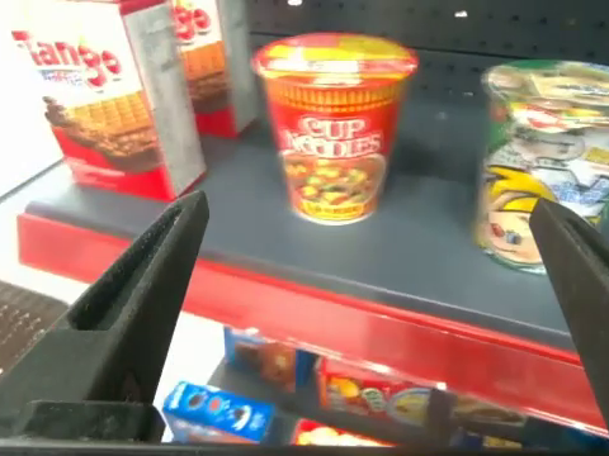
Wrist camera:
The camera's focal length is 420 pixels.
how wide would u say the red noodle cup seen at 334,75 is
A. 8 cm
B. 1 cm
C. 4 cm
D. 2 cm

A.

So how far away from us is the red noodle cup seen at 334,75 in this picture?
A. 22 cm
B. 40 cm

A.

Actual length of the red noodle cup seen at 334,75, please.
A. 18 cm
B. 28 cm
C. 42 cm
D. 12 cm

D.

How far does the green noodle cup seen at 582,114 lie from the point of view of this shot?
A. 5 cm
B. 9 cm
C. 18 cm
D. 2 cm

C.

